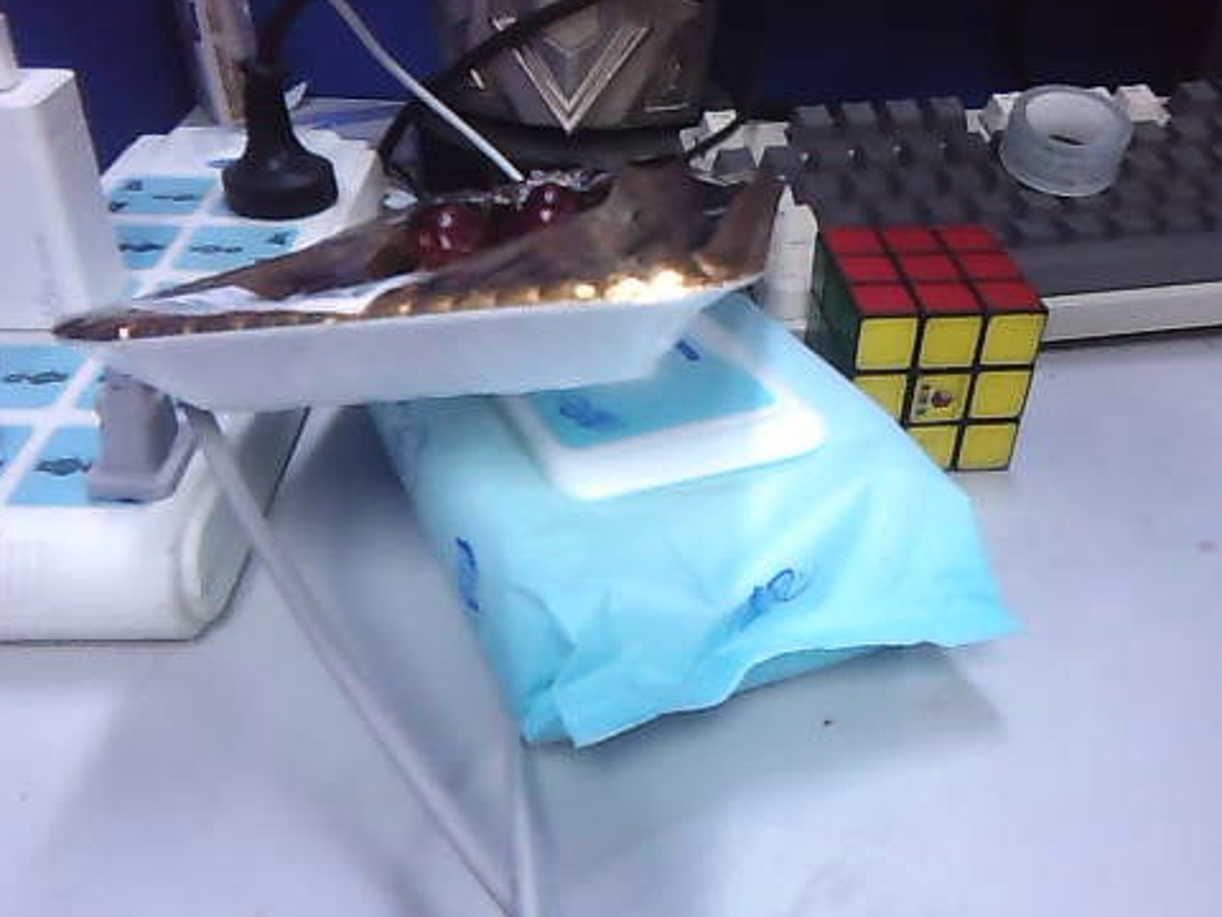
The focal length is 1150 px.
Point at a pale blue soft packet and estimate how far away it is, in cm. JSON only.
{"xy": [627, 610], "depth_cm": 23.7}
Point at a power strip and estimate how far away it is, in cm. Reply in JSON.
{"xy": [16, 559], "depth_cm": 27.1}
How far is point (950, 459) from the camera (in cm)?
35.2
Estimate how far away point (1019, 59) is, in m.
0.590
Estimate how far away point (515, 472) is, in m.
0.269
